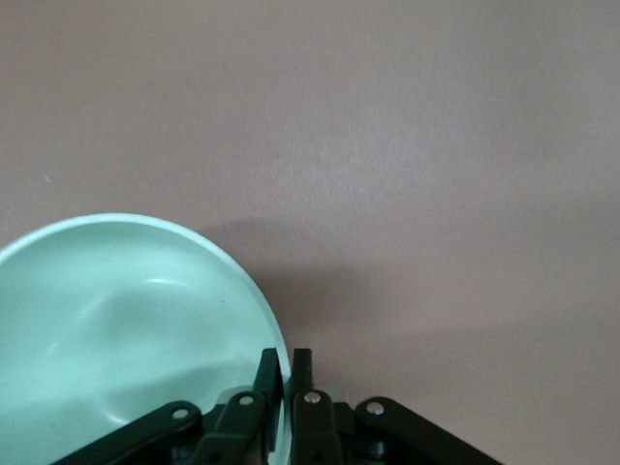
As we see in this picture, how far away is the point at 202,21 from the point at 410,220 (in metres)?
0.136

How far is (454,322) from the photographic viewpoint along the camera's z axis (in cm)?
18.3

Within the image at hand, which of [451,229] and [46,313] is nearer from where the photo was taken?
[46,313]

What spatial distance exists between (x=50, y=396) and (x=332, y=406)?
0.414ft

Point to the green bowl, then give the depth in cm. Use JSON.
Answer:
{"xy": [116, 321], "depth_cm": 17.0}

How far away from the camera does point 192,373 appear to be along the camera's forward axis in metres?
0.177

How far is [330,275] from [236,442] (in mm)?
99

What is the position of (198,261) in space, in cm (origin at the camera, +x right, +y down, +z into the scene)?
(-4.8, 1.1, 15.7)

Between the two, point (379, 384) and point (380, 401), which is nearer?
point (380, 401)

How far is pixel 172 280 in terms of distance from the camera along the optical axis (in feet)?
0.556

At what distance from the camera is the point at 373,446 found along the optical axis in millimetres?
105

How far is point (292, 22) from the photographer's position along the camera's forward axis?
0.581 ft

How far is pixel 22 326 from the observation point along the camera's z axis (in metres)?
0.148

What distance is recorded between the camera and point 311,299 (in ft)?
0.592

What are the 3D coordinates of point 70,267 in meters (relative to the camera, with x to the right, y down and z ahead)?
(-0.097, 0.014, 0.148)

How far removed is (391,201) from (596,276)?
0.110 meters

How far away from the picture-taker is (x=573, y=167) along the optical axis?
0.184m
